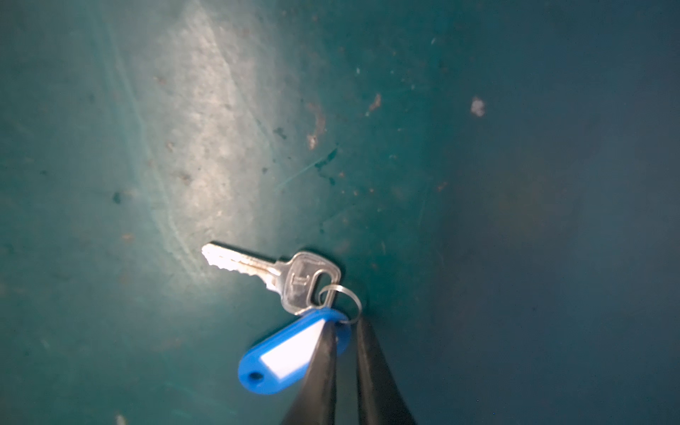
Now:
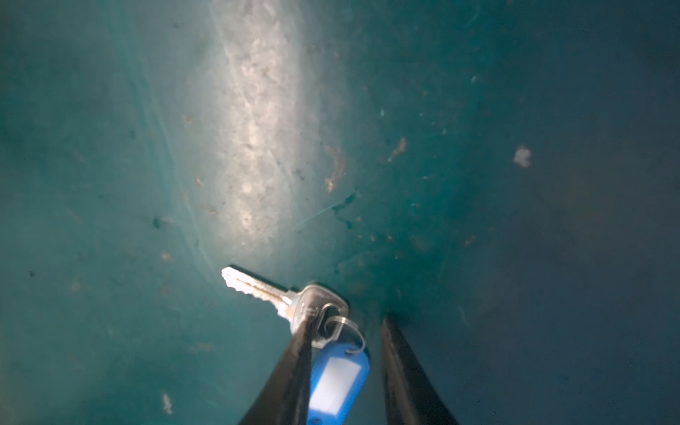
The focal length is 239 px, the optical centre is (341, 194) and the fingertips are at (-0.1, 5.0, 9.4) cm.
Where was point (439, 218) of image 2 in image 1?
[414, 167]
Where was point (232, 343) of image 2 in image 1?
[208, 333]
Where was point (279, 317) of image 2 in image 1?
[267, 291]
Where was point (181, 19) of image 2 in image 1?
out of view
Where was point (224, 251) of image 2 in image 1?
[199, 223]
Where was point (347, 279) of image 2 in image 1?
[333, 238]
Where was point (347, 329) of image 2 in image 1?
[342, 296]
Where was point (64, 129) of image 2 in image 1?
[3, 94]
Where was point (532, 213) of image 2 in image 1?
[490, 156]
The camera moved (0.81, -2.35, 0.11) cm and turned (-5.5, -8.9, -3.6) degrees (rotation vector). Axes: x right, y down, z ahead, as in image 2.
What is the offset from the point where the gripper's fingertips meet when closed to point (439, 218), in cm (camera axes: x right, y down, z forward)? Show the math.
In image 1: (414, 167)
Lens distortion: small
With the camera's turn undone = (414, 167) rotated by (5.5, 8.9, 3.6) degrees = (461, 147)
Disparity in y = 147 - 218 = -71 px
Pixels from centre = 147 - 194 = -47 px
Depth = (focal length × move down - pixels from centre × move ahead) / disparity = (239 × (-2.35) - (-47) × 0.11) / (-71) = (-561.65 - (-5.17)) / (-71) = -556.48 / (-71) = 7.8 cm
Right of the camera = (x - centre x) × depth / focal length = (439 - 341) × 7.8 / 239 = 3.2 cm
Down from the camera = (y - centre y) × depth / focal length = (218 - 194) × 7.8 / 239 = 0.8 cm
From the fingertips = (right, down, depth) - fingertips = (3.2, 0.8, 7.8) - (-0.1, 5.0, 9.4) = (3.3, -4.2, -1.6) cm
Between the fingers? no
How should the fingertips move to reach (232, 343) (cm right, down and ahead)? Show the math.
In image 1: (208, 333)
Lens distortion: small
With the camera's turn undone = (208, 333) rotated by (5.5, 8.9, 3.6) degrees = (251, 289)
Disparity in y = 289 - 343 = -54 px
Pixels from centre = 289 - 194 = 95 px
Depth = (focal length × move down - pixels from centre × move ahead) / disparity = (239 × (-2.35) - 95 × 0.11) / (-54) = (-561.65 - 10.45) / (-54) = -572.1 / (-54) = 10.6 cm
Right of the camera ≈ -4.9 cm
Down from the camera ≈ 6.2 cm
From the fingertips = (right, down, depth) - fingertips = (-4.9, 6.2, 10.6) - (-0.1, 5.0, 9.4) = (-4.8, 1.2, 1.2) cm
Between the fingers? maybe
